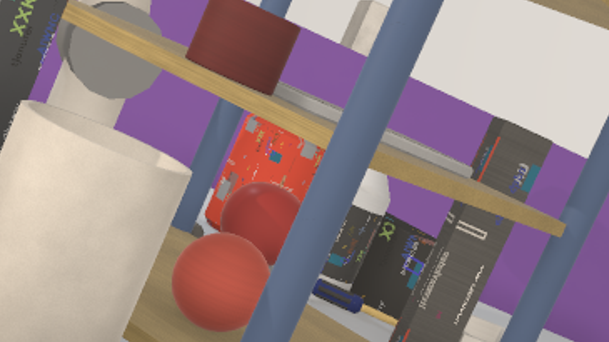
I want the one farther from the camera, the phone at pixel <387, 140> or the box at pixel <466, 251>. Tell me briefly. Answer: The box is further.
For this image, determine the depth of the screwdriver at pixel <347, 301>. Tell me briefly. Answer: It's 99.3 centimetres away.
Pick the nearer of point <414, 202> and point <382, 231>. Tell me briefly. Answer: Point <382, 231> is nearer the lens.
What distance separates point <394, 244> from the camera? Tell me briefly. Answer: The camera is 105.2 centimetres from point <394, 244>.
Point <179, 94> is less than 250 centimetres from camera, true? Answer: yes
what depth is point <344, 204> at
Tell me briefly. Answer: Estimated at 57.3 centimetres.
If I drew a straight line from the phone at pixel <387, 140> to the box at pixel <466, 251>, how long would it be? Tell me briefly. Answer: 17.1 centimetres or so.
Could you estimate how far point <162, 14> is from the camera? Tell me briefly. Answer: About 135.9 centimetres from the camera.
